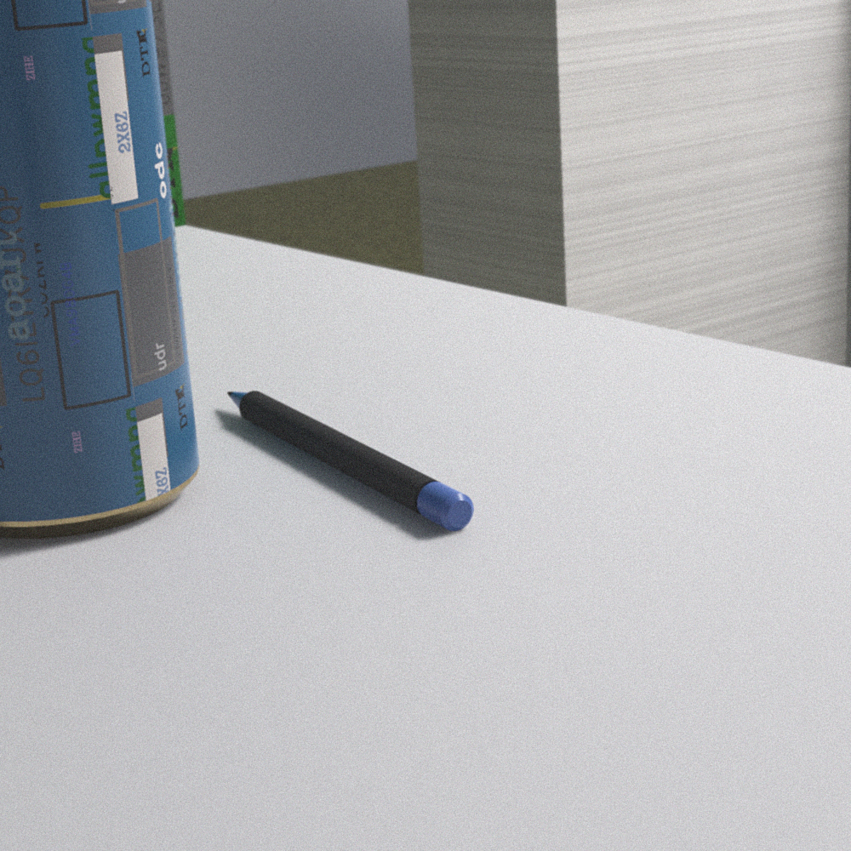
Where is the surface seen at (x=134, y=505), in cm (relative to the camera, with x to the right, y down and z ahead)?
(-5.5, 1.5, 31.2)

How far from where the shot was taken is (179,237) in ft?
1.984

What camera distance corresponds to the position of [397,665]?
0.250 m

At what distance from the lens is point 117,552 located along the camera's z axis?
302mm

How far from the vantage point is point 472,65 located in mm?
1220

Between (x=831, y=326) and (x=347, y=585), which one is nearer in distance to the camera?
(x=347, y=585)

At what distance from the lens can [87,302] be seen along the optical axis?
298 millimetres

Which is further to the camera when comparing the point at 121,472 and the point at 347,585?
the point at 121,472

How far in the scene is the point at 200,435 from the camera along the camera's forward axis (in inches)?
14.53

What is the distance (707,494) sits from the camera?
0.313 meters

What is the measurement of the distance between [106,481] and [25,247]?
46mm

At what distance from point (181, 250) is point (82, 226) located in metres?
0.289

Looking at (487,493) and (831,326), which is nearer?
(487,493)

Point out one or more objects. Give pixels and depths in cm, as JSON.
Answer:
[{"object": "pen", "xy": [357, 460], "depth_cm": 32.7}]

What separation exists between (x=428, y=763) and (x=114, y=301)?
119mm

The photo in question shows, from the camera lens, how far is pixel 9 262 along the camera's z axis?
292 mm

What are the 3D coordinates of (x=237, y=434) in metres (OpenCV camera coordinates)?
(-0.042, 0.002, 0.368)
